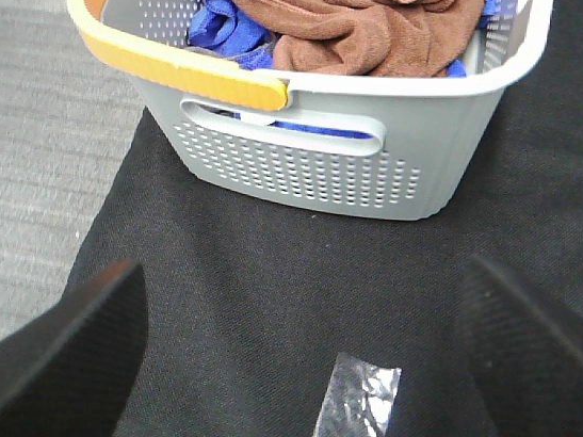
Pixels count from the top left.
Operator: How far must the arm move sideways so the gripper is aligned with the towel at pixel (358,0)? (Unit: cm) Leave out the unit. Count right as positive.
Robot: +4.9
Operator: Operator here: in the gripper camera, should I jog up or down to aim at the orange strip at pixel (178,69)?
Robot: up
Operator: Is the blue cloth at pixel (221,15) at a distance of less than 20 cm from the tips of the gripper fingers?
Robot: No
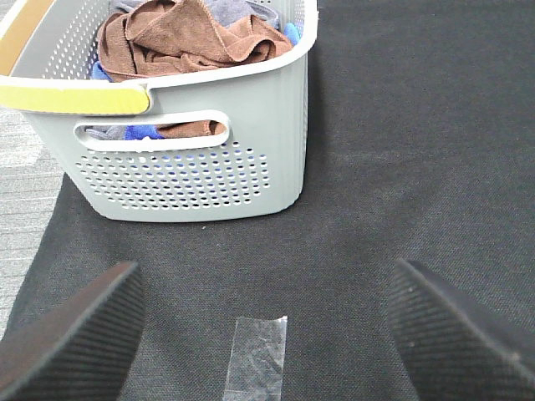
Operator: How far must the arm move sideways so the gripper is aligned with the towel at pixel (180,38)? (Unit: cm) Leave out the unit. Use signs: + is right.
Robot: -8.8
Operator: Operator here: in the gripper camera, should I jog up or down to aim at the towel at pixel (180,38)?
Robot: up
